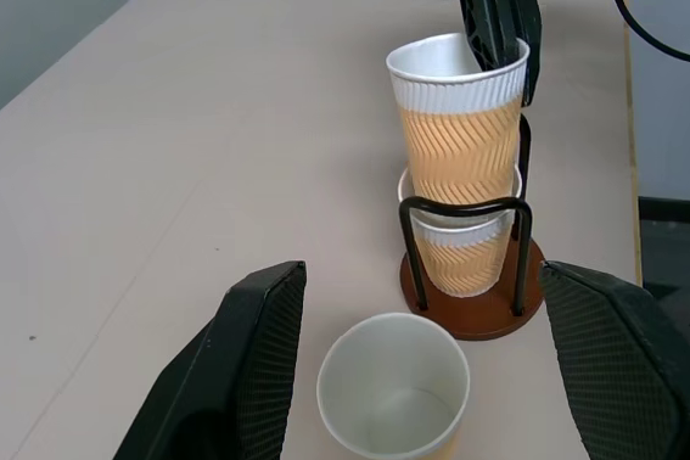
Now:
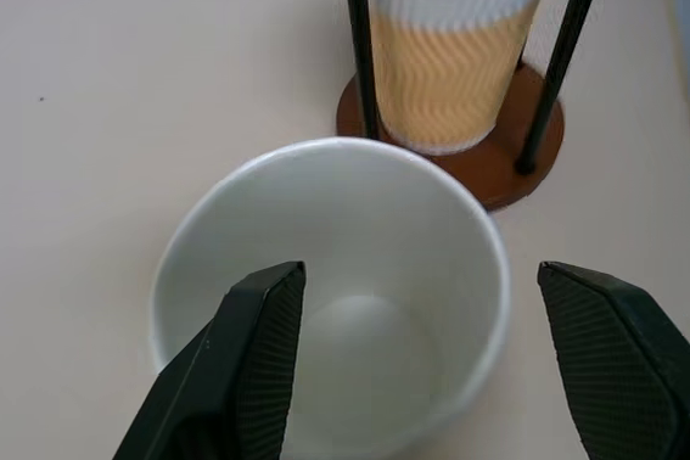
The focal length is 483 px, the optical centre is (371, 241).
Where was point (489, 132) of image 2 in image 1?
[496, 284]
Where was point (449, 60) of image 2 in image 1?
[461, 256]
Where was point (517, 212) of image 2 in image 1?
[514, 338]
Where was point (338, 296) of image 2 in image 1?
[397, 390]
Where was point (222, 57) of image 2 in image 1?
[326, 222]
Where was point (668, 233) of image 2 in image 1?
hidden
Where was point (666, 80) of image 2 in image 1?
[625, 244]
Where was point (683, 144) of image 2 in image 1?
hidden
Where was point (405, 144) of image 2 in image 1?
[442, 290]
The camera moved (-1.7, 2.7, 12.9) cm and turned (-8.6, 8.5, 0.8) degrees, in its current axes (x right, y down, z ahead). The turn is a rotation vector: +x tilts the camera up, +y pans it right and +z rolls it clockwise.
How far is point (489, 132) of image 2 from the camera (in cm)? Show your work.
In image 1: (496, 284)
Lens distortion: small
Corrected for the turn = (496, 284) rotated by (8.6, -8.5, -0.8) degrees = (422, 210)
Disparity in y = 210 - 132 = 78 px
Pixels from centre = 210 - 241 = -31 px
Depth = (focal length * move down - pixels from centre * move ahead) / disparity = (483 * 2.7 - (-31) * 12.9) / 78 = (1304.1 - (-399.9)) / 78 = 1704 / 78 = 21.8 cm
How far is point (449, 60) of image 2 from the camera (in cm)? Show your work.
In image 1: (461, 256)
Lens distortion: small
Corrected for the turn = (461, 256) rotated by (8.6, -8.5, -0.8) degrees = (388, 183)
Disparity in y = 183 - 60 = 123 px
Pixels from centre = 183 - 241 = -58 px
Depth = (focal length * move down - pixels from centre * move ahead) / disparity = (483 * 2.7 - (-58) * 12.9) / 123 = (1304.1 - (-748.2)) / 123 = 2052.3 / 123 = 16.7 cm
